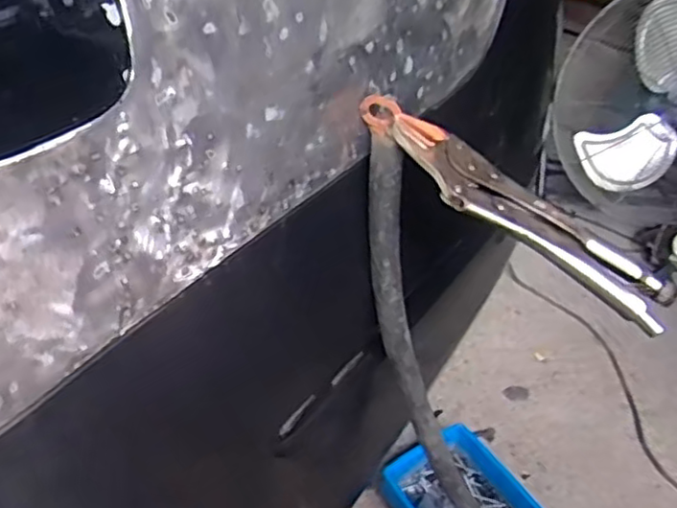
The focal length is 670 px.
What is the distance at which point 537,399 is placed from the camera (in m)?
1.269

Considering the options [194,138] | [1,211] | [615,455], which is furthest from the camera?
[615,455]

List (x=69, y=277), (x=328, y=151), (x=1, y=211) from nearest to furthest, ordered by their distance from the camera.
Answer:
(x=1, y=211)
(x=69, y=277)
(x=328, y=151)

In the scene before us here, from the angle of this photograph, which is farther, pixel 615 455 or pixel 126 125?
pixel 615 455

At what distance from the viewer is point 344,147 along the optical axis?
44.4 centimetres

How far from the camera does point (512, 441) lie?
118.5 cm

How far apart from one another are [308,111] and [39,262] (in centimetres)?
18.1

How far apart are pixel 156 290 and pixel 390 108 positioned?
19.5 centimetres

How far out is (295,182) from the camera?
41.2cm

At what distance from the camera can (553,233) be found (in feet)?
1.426

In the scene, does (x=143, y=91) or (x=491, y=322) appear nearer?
(x=143, y=91)

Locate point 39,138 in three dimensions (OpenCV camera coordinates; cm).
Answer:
(-12.1, -4.6, 27.7)

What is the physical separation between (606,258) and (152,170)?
298 millimetres

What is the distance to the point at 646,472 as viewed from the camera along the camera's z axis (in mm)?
1146

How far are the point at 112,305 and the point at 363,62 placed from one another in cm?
22.2

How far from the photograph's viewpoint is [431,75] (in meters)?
0.508

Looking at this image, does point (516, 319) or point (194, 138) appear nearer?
point (194, 138)

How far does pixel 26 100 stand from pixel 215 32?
0.103 m

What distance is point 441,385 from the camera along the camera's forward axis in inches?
50.72

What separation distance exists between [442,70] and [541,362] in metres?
0.964

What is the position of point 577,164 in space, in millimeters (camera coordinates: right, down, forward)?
(582, -217, 1632)

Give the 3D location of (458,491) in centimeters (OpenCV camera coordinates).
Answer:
(11.4, 22.6, 62.3)

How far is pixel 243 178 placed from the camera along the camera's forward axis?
374 millimetres
